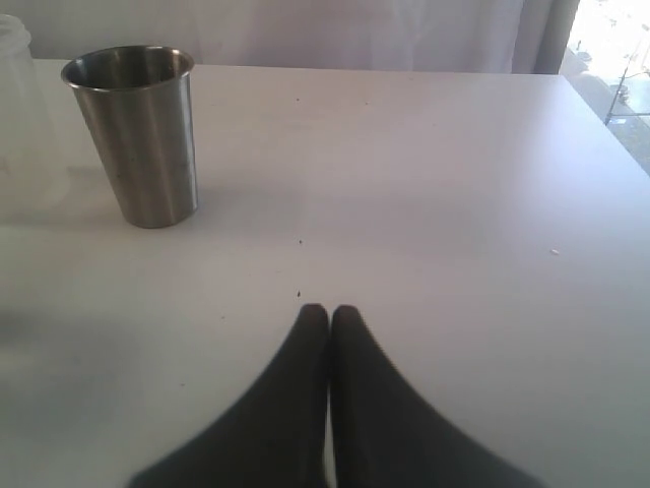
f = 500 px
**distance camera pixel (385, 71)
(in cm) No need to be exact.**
73 cm

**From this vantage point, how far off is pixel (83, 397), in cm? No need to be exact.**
29 cm

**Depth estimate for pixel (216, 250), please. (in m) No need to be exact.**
0.39 m

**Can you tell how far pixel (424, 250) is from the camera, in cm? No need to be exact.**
39 cm

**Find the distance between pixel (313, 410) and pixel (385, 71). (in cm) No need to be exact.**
70 cm

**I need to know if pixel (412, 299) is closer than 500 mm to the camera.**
yes

